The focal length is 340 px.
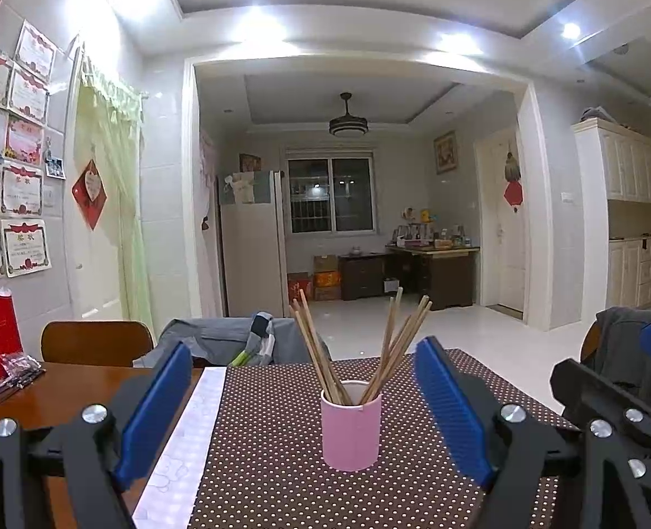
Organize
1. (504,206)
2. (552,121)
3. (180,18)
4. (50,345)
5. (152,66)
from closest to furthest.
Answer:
(50,345) < (180,18) < (152,66) < (552,121) < (504,206)

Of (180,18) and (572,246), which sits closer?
(180,18)

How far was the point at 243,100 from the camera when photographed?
3.461m

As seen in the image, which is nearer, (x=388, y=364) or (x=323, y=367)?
(x=388, y=364)

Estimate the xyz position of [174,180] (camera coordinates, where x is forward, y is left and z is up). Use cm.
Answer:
(222.6, 107.6, 59.7)

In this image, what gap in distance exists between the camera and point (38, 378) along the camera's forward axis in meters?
0.593

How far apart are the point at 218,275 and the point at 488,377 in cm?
313.9

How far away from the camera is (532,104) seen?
99.02 inches

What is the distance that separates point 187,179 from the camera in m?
2.243

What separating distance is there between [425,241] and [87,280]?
4072 mm

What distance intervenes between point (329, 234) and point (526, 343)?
327.3 cm

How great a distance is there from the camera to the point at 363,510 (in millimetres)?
321

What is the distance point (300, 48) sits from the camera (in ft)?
7.311

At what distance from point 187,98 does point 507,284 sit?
3.679m

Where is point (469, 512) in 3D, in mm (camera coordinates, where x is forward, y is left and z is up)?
(289, -170, -283)

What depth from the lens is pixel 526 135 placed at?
270.5cm

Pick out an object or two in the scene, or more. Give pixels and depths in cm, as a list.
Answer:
- pink cup [351, 429]: 38.8 cm
- wooden table [38, 409]: 45.4 cm
- brown dotted tablecloth [299, 521]: 30.4 cm

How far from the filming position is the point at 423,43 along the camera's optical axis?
225.7cm
